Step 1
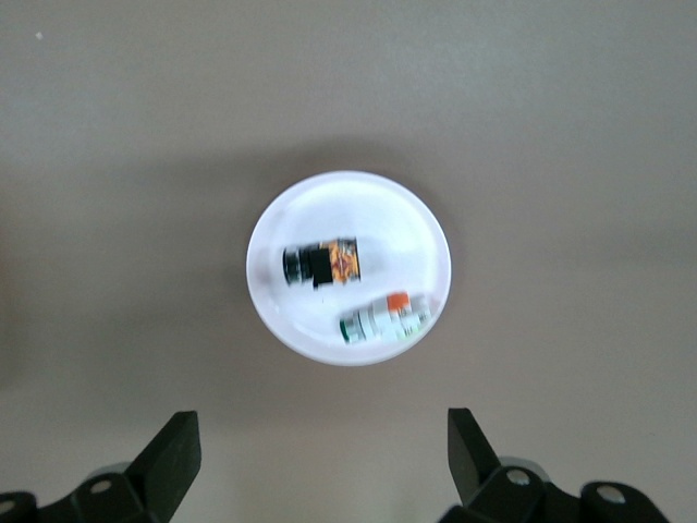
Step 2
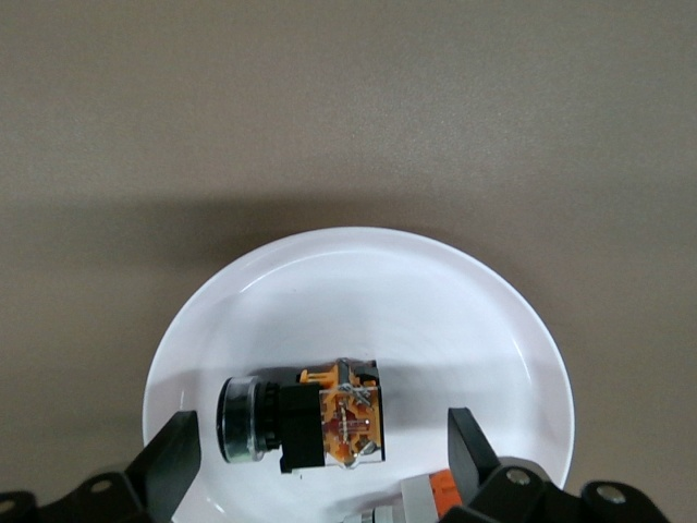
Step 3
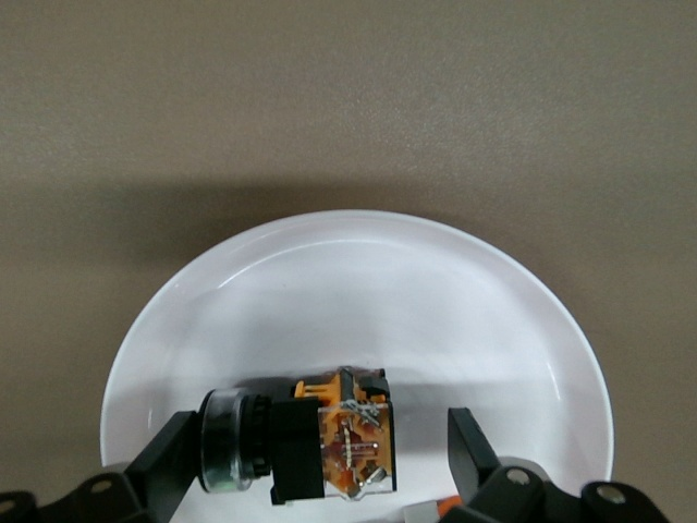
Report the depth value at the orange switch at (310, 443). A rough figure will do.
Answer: 14 centimetres
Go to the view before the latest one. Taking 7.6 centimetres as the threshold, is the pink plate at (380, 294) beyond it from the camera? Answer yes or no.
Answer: Yes
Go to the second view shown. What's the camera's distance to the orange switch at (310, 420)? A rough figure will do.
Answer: 17 centimetres
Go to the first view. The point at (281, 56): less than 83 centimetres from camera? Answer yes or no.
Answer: Yes
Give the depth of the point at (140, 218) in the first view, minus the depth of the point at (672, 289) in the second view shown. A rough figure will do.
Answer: 20 centimetres
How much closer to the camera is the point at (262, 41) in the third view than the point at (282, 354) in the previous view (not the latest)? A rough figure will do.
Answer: 5 centimetres
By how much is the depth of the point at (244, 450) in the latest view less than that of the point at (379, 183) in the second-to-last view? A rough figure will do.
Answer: 4 centimetres
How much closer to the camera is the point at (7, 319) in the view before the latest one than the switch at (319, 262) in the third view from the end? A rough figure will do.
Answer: 17 centimetres
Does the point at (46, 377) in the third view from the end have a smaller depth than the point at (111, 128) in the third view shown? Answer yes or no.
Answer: No
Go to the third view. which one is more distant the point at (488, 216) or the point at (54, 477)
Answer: The point at (54, 477)
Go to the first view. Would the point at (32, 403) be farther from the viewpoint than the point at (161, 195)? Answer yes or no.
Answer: Yes
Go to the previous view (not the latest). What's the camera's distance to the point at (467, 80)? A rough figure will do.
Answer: 17 centimetres
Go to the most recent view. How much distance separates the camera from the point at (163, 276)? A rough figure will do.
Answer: 16 centimetres
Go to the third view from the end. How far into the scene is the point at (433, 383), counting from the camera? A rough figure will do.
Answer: 44 centimetres
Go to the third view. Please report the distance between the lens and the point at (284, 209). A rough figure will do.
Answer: 15 centimetres
